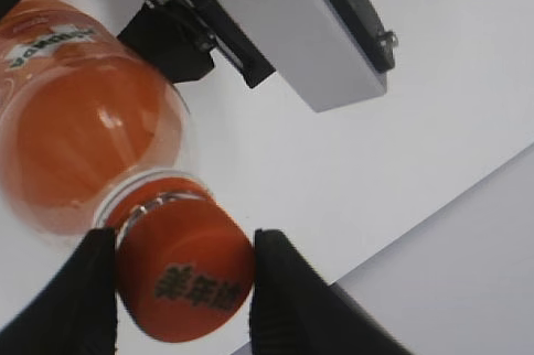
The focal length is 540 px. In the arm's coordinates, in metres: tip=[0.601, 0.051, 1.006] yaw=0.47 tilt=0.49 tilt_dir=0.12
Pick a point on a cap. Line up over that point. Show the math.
Cap: at (184, 273)
Going straight down, the gripper lands at: (187, 276)
Gap right in the image ≈ -0.005 m
Gap up in the image ≈ 0.012 m
Image right, in the arm's axes = (cos(yaw), sin(yaw)) = (cos(0.47), sin(0.47)) = (0.892, 0.453)
Image up, in the arm's axes = (-sin(yaw), cos(yaw)) = (-0.453, 0.892)
Move = gap right * image right + gap up * image up = -0.005 * (0.892, 0.453) + 0.012 * (-0.453, 0.892) = (-0.010, 0.008) m
Goal = tip + move = (0.601, 0.051) + (-0.010, 0.008) = (0.591, 0.059) m
Length of the move = sqrt((-0.010)^2 + 0.008^2) = 0.013 m
Lined up before moving (within 0.02 m)? 0.013 < 0.02, so yes
